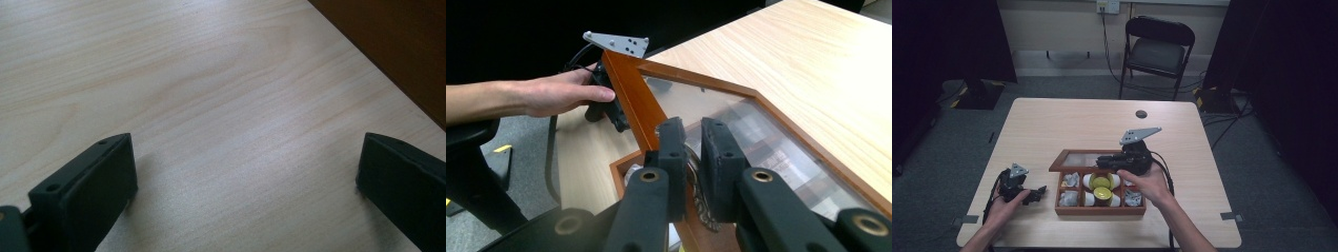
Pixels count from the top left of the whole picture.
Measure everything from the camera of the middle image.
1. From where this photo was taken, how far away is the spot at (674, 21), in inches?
Roughly 40.1 in
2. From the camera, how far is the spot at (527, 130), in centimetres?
Roughly 157.5 cm
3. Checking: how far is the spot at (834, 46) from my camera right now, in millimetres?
Roughly 404 mm
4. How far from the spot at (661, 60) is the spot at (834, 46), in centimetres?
Roughly 31.2 cm
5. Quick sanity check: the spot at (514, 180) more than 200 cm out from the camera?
No
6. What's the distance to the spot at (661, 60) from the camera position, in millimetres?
Roughly 500 mm
